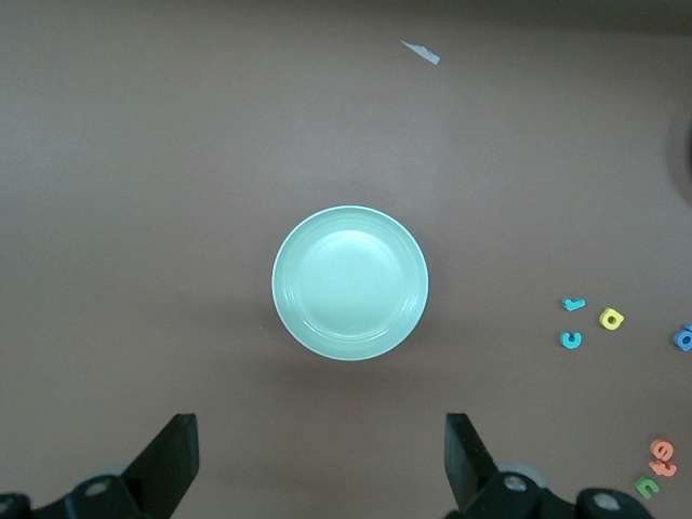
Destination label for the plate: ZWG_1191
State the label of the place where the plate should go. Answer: ZWG_1191
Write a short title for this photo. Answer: Round Plate Between Gripper Fingers
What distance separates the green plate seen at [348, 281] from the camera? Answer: About 54.9 centimeters
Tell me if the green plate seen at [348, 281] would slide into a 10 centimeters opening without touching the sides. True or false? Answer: False
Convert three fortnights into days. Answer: 42 days
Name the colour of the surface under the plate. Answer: The surface is a greyish brown.
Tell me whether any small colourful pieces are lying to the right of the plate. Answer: Yes, several small colourful pieces are lying to the right of the plate.
